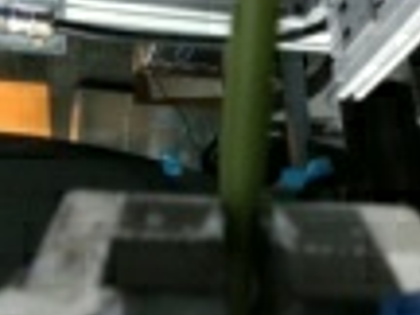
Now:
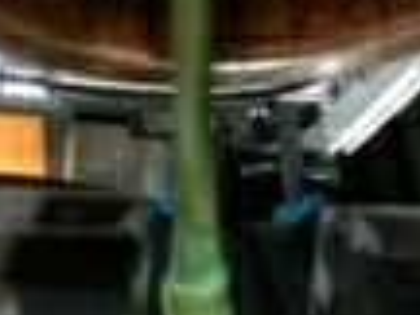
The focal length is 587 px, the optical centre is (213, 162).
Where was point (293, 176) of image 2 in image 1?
[300, 141]
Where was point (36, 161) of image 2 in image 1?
[42, 127]
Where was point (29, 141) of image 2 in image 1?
[34, 108]
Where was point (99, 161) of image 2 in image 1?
[104, 128]
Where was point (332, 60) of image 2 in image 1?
out of view
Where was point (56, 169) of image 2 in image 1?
[61, 135]
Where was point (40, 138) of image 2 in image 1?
[46, 104]
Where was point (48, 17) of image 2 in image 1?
out of view
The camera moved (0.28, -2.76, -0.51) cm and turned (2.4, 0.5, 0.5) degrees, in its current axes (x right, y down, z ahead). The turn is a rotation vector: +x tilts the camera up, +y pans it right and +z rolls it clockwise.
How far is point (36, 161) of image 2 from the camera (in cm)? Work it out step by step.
Match in image 1: (42, 127)
Lens distortion: small
Without the rotation = (42, 127) rotated by (-2.4, -0.5, -0.5) degrees = (37, 153)
Parallax in y = 153 - 161 = -8 px, too small to triangulate
Depth by eye ≈ 210.9 cm
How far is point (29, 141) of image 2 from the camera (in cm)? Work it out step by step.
Match in image 1: (34, 108)
Lens distortion: small
Without the rotation = (34, 108) rotated by (-2.4, -0.5, -0.5) degrees = (29, 134)
Parallax in y = 134 - 141 = -7 px, too small to triangulate
Depth by eye ≈ 209.6 cm
